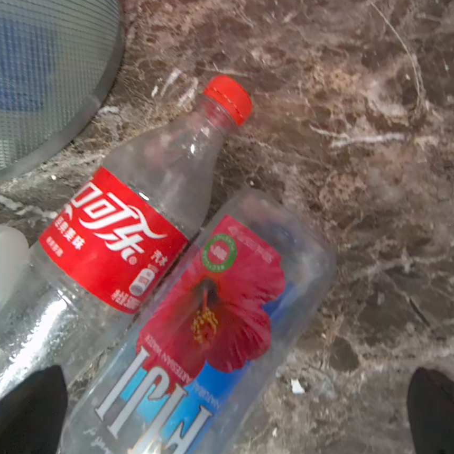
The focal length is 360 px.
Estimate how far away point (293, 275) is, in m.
0.15
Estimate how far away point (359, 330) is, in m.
0.20
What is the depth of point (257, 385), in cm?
14.8
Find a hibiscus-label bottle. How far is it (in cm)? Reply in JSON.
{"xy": [155, 420], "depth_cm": 13.7}
